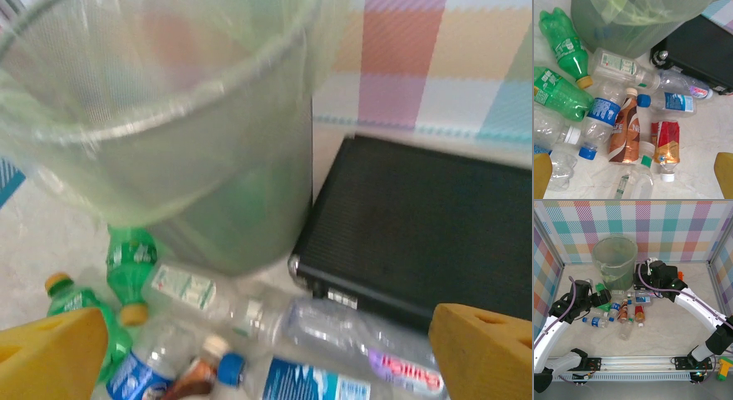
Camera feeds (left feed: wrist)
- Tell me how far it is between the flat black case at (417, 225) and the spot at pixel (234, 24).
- About 297 millimetres.
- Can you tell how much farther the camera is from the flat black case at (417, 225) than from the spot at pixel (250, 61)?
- About 163 millimetres.
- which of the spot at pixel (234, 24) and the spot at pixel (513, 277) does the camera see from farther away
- The spot at pixel (234, 24).
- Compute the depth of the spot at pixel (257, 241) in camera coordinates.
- About 345 millimetres.
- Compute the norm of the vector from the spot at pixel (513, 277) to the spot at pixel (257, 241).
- About 241 millimetres.
